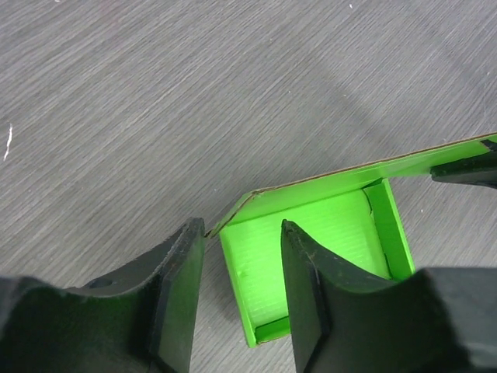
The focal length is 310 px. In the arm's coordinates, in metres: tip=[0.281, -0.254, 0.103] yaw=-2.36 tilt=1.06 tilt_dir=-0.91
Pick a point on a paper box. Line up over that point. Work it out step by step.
Paper box: at (345, 207)
Going straight down, the gripper lands at: (222, 230)
Gap right in the image ~ 0.098 m
Gap up in the image ~ 0.018 m
Image right, in the arm's axes = (cos(yaw), sin(yaw)) = (cos(-2.36), sin(-2.36)) = (-0.710, -0.704)
Image up, in the arm's axes = (-sin(yaw), cos(yaw)) = (0.704, -0.710)
Move = gap right * image right + gap up * image up = 0.098 * (-0.710, -0.704) + 0.018 * (0.704, -0.710) = (-0.057, -0.082) m
New position = tip + move = (0.281, -0.254) + (-0.057, -0.082) = (0.224, -0.336) m
Distance to move = sqrt((-0.057)**2 + (-0.082)**2) = 0.100 m
Already lined up (within 0.02 m)? 0.100 >= 0.02, so no
